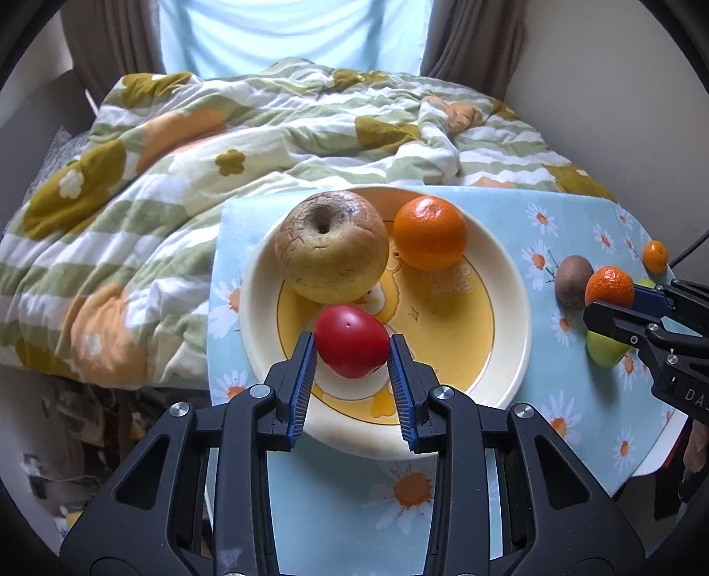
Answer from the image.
Assess if point <307, 245> is at a larger distance from the camera than point <246, 405>. Write 1 for yes and 0 for no.
=> 1
Where along the depth axis is point <564, 411>, counting from the camera in mm? Digits only.
=> 157
Roughly how much farther back than point <380, 262> is point <482, 279> in mm? Digits only.
=> 48
Tell me the distance from the camera to point <222, 278>. I need it in mm. Digits only.
=> 201
What's the range from the camera to point <463, 71> in mm? Digits only.
=> 1038
